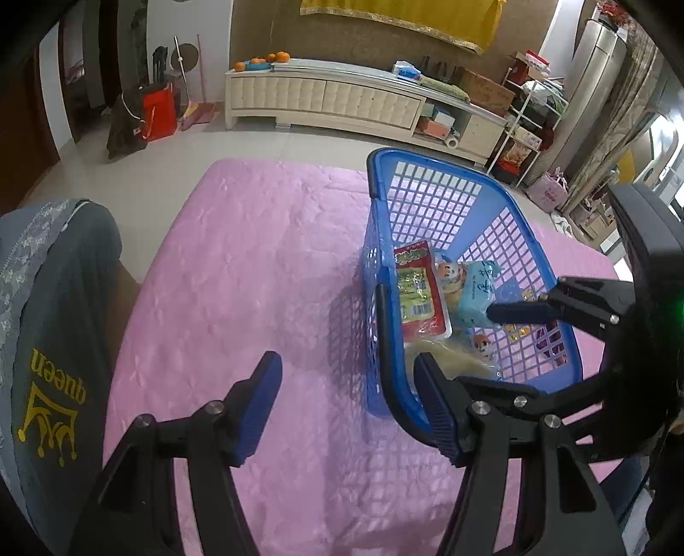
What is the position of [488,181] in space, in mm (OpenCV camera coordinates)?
(168, -123, 258)

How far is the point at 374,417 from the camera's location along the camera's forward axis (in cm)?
21.8

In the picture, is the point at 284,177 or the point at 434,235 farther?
the point at 284,177

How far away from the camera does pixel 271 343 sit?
240mm

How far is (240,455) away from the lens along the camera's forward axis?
6.1 centimetres

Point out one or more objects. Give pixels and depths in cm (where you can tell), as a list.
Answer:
- pink cloth (257, 278): 27.6 cm
- grey cushion (47, 342)
- cream cabinet (334, 100): 117.5 cm
- blue basket (536, 255): 20.8 cm

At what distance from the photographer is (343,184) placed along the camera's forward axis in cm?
39.4

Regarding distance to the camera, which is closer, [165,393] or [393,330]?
[393,330]

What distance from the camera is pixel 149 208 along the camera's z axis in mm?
855

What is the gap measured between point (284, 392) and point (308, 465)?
0.071 metres

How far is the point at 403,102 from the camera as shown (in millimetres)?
1172

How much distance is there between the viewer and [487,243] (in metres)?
0.284

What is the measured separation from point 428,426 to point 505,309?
109 millimetres

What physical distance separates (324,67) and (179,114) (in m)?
1.008

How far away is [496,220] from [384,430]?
261 mm

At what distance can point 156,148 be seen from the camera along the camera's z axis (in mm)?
1090

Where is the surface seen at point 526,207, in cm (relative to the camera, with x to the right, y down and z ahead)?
(121.8, -53.6, 140.4)

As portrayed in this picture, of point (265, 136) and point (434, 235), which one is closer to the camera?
point (434, 235)
